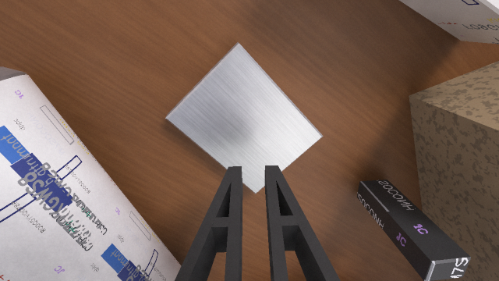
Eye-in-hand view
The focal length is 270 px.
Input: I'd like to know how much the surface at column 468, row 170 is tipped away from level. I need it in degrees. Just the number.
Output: 90
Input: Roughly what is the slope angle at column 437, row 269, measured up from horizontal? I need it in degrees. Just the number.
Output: 0
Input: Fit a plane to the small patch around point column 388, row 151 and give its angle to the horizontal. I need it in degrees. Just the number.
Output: 0
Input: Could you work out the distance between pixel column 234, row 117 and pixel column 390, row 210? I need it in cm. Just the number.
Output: 8.3
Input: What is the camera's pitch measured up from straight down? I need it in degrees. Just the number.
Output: 25
